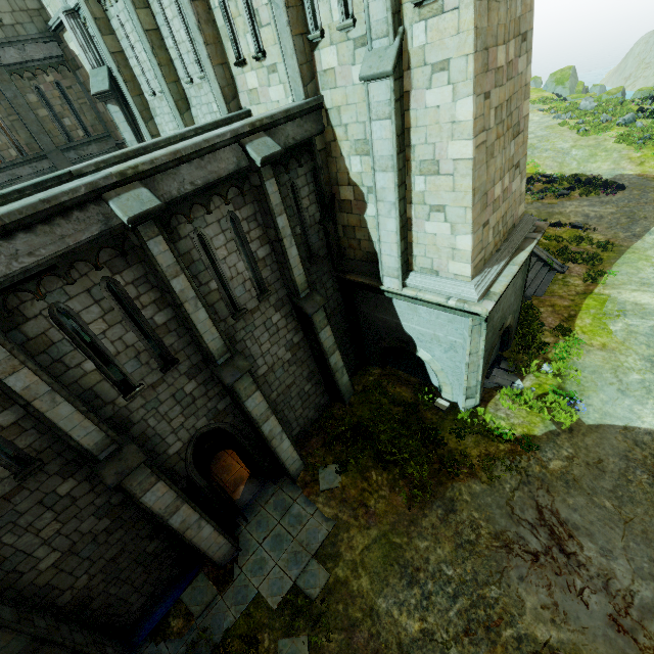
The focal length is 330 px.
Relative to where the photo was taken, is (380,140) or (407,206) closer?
(380,140)

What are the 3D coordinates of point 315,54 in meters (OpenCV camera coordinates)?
(-0.30, -6.97, 8.38)

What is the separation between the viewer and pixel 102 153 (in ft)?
59.5

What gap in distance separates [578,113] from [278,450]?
4340 cm

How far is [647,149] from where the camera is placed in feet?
82.2

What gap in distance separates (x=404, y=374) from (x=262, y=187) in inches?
356

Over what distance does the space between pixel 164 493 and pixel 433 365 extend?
9047 millimetres

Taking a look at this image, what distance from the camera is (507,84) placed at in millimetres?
7730

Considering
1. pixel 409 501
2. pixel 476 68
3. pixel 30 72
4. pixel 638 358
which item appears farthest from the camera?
pixel 30 72

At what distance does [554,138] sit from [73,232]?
3810 cm

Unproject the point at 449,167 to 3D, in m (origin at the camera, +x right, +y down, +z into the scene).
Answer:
(2.88, -3.77, 7.70)

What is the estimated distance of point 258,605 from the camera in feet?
30.0

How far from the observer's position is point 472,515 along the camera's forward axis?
9.52m

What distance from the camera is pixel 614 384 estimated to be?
11508 mm

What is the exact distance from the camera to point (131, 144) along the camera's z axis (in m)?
16.4

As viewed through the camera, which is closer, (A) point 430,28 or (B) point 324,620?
(A) point 430,28

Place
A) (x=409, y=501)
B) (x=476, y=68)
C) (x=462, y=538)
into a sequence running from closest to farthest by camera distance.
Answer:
(x=476, y=68) → (x=462, y=538) → (x=409, y=501)

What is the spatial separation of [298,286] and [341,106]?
196 inches

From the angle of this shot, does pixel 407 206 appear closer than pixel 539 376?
Yes

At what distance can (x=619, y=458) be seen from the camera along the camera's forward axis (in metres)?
9.91

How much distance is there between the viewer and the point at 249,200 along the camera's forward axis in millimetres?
8500

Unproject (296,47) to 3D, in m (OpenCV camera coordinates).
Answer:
(-0.75, -6.91, 8.09)

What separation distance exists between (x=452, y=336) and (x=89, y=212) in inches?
380
